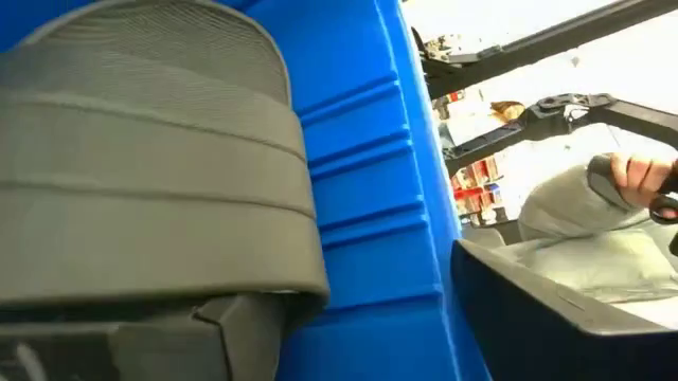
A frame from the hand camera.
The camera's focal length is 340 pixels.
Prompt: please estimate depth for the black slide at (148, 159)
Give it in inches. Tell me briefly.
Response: Looking through the camera, the black slide at (148, 159) is about 2.8 inches away.

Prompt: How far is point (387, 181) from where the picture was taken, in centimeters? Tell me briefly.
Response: From the lens, point (387, 181) is about 12.4 centimeters away.

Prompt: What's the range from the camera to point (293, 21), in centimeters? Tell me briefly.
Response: The camera is separated from point (293, 21) by 15.6 centimeters.

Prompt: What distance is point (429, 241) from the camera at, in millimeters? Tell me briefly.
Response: Seen from the camera, point (429, 241) lies at a depth of 112 millimeters.

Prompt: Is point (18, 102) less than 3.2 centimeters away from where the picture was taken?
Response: no

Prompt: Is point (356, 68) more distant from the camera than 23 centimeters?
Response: no

